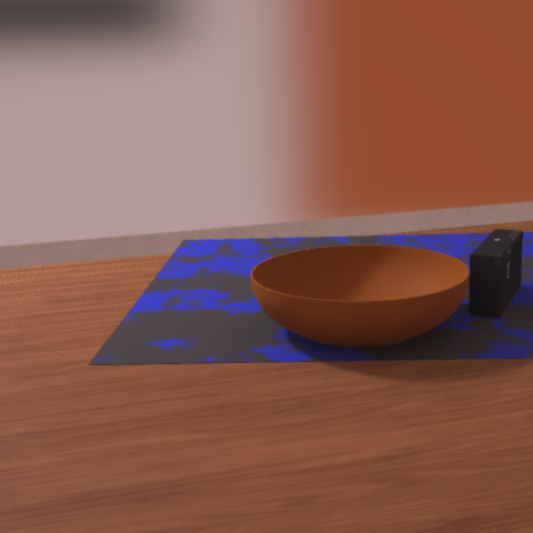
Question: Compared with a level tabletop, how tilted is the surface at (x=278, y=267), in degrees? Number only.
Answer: 81

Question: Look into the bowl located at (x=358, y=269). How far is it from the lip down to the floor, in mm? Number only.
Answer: 44

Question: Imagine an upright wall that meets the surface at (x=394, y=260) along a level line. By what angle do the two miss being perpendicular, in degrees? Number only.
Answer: 76

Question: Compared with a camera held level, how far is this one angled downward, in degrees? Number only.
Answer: 15

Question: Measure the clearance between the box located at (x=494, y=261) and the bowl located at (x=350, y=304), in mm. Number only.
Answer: 8

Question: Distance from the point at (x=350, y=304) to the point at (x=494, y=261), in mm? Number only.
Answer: 152

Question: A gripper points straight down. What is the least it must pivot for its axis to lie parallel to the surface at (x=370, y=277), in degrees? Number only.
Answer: 39

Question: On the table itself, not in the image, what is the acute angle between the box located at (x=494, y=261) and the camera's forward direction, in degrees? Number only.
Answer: 27

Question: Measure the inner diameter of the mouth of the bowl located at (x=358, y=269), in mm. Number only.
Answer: 164

